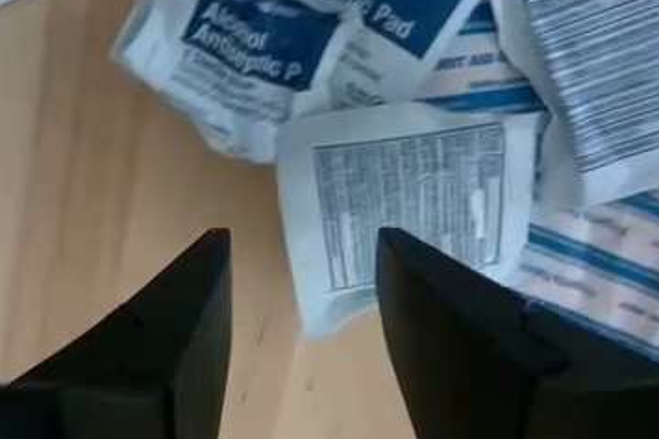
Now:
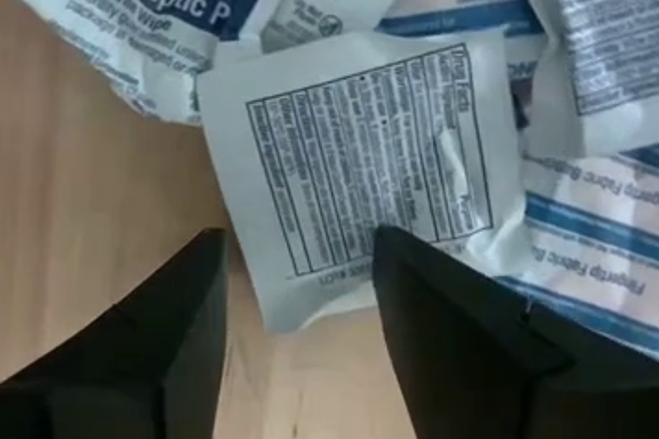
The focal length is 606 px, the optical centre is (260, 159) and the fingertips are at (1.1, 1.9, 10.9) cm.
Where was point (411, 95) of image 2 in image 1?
[452, 159]
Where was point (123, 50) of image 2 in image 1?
[217, 109]
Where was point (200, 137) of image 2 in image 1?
[272, 173]
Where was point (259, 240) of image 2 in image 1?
[308, 261]
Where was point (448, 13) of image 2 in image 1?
[463, 97]
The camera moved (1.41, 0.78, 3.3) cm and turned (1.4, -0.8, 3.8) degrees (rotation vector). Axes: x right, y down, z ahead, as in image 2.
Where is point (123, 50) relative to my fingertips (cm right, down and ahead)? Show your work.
In image 1: (217, 109)
Lens distortion: small
Corrected for the turn = (217, 109) rotated by (-1.4, 0.8, -3.8) degrees = (223, 127)
Shift in x = 223 - 123 = 100 px
Pixels from centre = 223 - 260 = -37 px
Depth = (focal length · move right - pixels from centre · move ahead) / shift = (606 · 1.41 - (-37) · 3.3) / 100 = (854.46 - (-122.1)) / 100 = 976.56 / 100 = 9.8 cm
Right of the camera = (x - centre x) · depth / focal length = (123 - 260) · 9.8 / 606 = -2.2 cm
Down from the camera = (y - centre y) · depth / focal length = (50 - 159) · 9.8 / 606 = -1.8 cm
From the fingertips = (right, down, depth) - fingertips = (-2.2, -1.8, 9.8) - (1.1, 1.9, 10.9) = (-3.3, -3.7, -1.1) cm
Between the fingers? no
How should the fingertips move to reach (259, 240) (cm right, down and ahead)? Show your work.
In image 1: (308, 261)
Lens distortion: small
Corrected for the turn = (308, 261) rotated by (-1.4, 0.8, -3.8) degrees = (324, 273)
Shift in x = 324 - 259 = 65 px
Pixels from centre = 324 - 260 = 64 px
Depth = (focal length · move right - pixels from centre · move ahead) / shift = (606 · 1.41 - 64 · 3.3) / 65 = (854.46 - 211.2) / 65 = 643.26 / 65 = 9.9 cm
Right of the camera = (x - centre x) · depth / focal length = (259 - 260) · 9.9 / 606 = 0.0 cm
Down from the camera = (y - centre y) · depth / focal length = (240 - 159) · 9.9 / 606 = 1.3 cm
From the fingertips = (right, down, depth) - fingertips = (0.0, 1.3, 9.9) - (1.1, 1.9, 10.9) = (-1.1, -0.6, -1.0) cm
Between the fingers? yes
